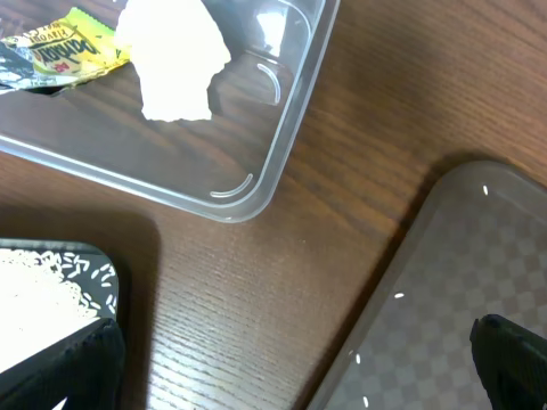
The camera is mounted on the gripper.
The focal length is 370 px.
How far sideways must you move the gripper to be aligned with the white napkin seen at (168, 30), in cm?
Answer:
7.8 to the left
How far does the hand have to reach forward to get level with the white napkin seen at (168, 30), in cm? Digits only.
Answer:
17.4
